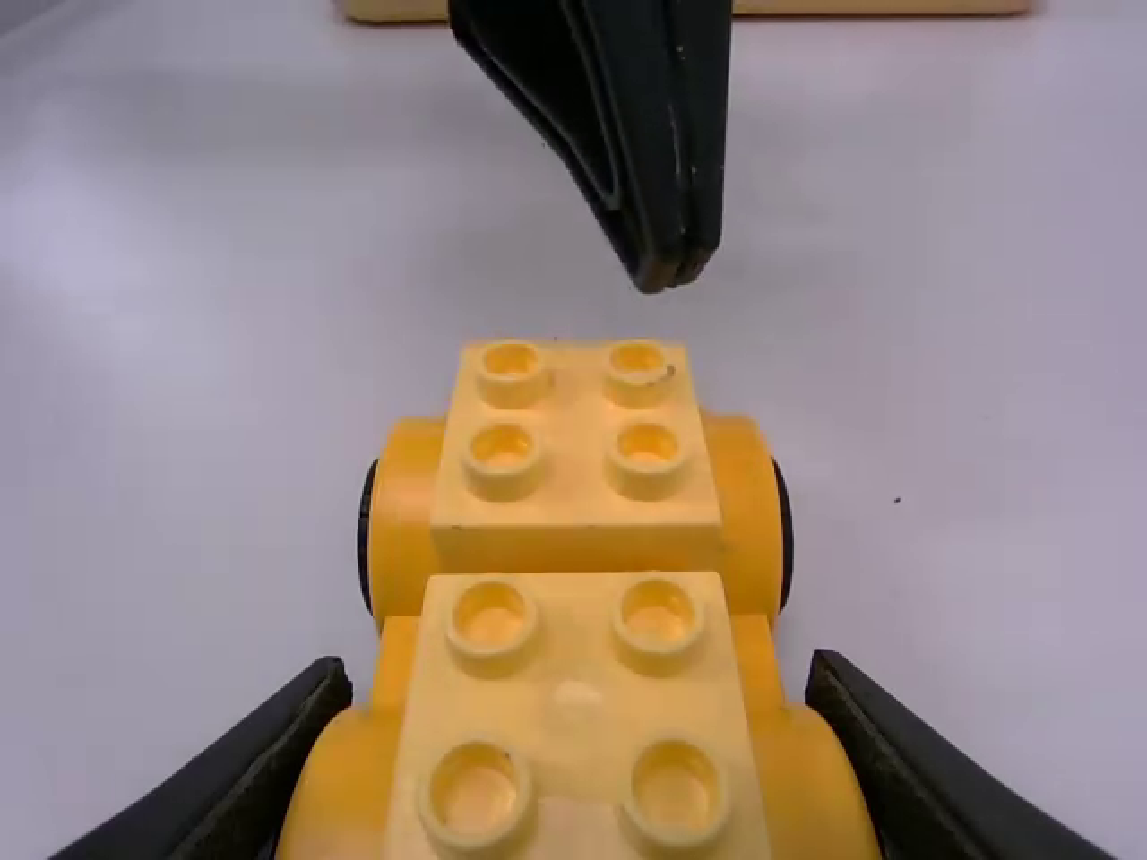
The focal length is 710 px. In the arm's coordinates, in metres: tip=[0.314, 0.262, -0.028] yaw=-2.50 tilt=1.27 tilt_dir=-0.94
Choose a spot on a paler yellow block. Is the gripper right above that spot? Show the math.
Paler yellow block: at (576, 726)
Where the gripper would land: (580, 695)
Gap right in the image: about 0.000 m
Gap up in the image: about -0.015 m
Image right, in the arm's axes = (cos(yaw), sin(yaw)) = (cos(-2.50), sin(-2.50)) = (-0.801, -0.598)
Image up, in the arm's axes = (-sin(yaw), cos(yaw)) = (0.598, -0.801)
Move = gap right * image right + gap up * image up = 0.000 * (-0.801, -0.598) + (-0.015) * (0.598, -0.801) = (-0.009, 0.012) m
New position = tip + move = (0.314, 0.262) + (-0.009, 0.012) = (0.305, 0.274) m
Distance to move = sqrt((-0.009)^2 + 0.012^2) = 0.015 m
Lined up (within 0.02 m)? 0.015 < 0.02, so yes
